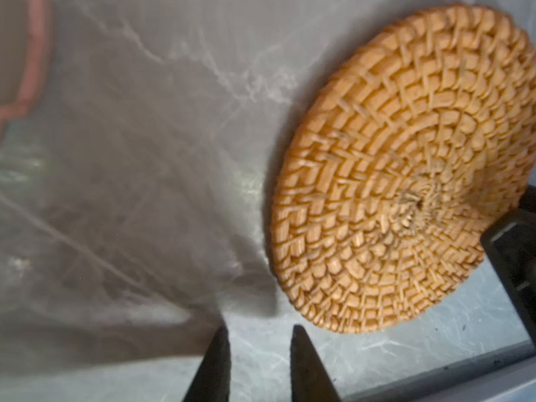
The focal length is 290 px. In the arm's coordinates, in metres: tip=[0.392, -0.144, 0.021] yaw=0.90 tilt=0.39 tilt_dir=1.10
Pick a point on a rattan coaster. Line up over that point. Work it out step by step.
Rattan coaster: at (412, 152)
Going straight down, the gripper lands at: (256, 327)
Error right in the image ≈ 0.049 m
Error up in the image ≈ 0.054 m
Image right, in the arm's axes = (cos(yaw), sin(yaw)) = (cos(0.90), sin(0.90)) = (0.622, 0.783)
Image up, in the arm's axes = (-sin(yaw), cos(yaw)) = (-0.783, 0.622)
Move = error right × image right + error up × image up = 0.049 × (0.622, 0.783) + 0.054 × (-0.783, 0.622) = (-0.012, 0.072) m
Goal = tip + move = (0.392, -0.144) + (-0.012, 0.072) = (0.380, -0.072) m
Distance to move = √((-0.012)² + 0.072²) = 0.073 m
Lined up before moving (within 0.02 m)? 0.073 ≥ 0.02, so no
